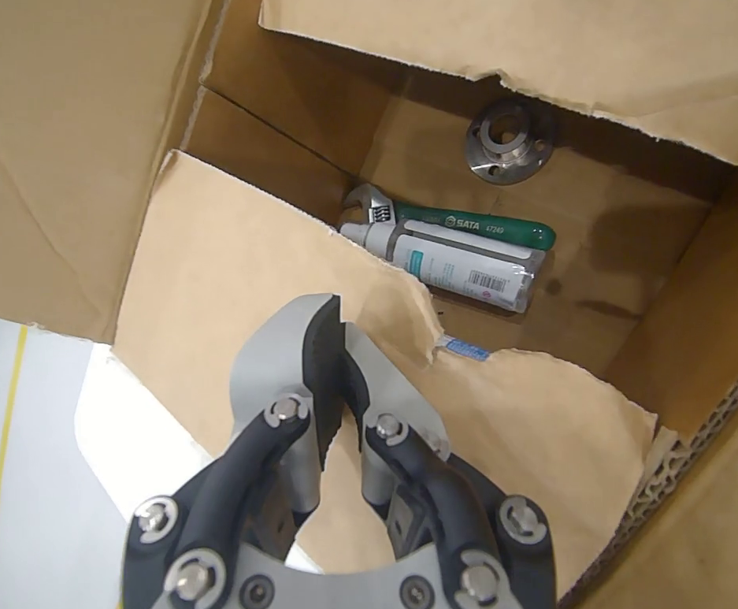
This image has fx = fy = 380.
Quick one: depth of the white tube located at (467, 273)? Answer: about 236 mm
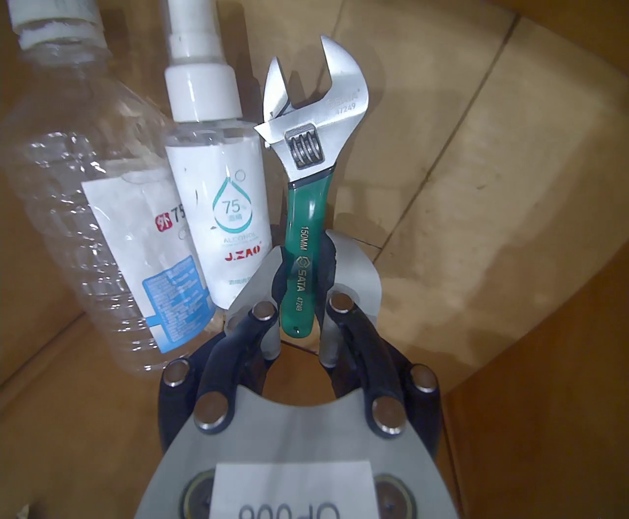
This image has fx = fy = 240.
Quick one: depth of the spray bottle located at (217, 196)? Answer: about 98 mm
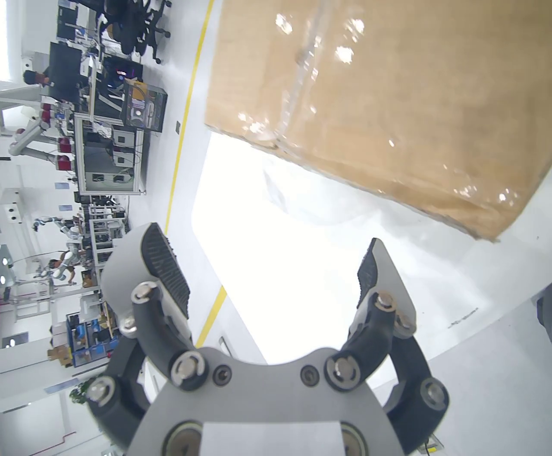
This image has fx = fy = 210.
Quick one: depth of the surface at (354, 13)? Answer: about 91 mm
